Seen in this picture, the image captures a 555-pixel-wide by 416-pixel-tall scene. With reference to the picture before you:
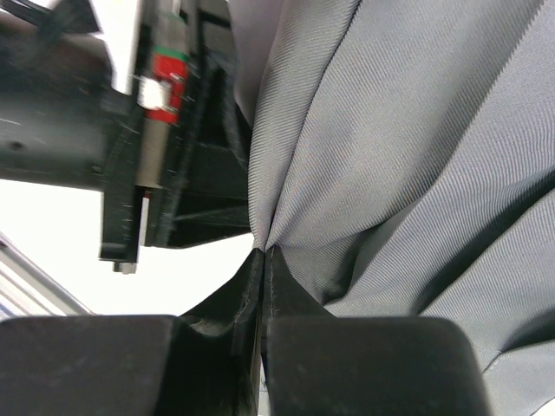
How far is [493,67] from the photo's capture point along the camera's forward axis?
4.73 inches

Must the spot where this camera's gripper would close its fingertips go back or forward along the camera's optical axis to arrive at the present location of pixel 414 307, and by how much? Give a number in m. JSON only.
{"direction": "forward", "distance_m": 0.026}

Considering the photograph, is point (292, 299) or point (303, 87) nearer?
point (292, 299)

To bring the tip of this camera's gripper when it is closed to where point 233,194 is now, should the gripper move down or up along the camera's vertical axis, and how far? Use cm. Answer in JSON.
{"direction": "up", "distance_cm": 2.6}

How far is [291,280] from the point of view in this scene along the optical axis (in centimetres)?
10.3

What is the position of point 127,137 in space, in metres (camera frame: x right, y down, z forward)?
(-0.046, -0.022, 0.103)

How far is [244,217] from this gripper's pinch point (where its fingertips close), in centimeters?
3.1

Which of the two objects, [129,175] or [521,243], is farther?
[521,243]

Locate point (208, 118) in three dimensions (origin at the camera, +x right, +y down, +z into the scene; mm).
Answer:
(-24, -32, 118)

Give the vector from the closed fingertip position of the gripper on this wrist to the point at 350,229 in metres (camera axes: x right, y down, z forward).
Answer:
(0.037, -0.011, 0.005)

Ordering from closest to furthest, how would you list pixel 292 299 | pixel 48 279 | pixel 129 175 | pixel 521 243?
pixel 292 299, pixel 129 175, pixel 521 243, pixel 48 279

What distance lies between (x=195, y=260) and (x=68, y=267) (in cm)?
13.7

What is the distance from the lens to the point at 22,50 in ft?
0.330

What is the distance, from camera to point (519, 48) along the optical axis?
0.112 metres

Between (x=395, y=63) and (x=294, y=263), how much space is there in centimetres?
9.3

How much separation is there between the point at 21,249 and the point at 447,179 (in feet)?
1.176

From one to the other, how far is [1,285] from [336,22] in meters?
0.413

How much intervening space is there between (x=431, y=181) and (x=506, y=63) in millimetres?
48

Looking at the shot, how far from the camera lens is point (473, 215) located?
141mm

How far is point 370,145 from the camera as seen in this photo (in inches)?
5.28

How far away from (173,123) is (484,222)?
0.131 meters

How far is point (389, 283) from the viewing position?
0.537ft

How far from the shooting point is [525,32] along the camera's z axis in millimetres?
110

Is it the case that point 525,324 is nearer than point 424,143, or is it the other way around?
point 424,143

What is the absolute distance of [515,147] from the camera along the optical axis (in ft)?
0.406

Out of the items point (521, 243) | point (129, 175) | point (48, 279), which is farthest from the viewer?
point (48, 279)

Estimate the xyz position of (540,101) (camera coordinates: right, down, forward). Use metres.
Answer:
(0.089, -0.037, 0.116)
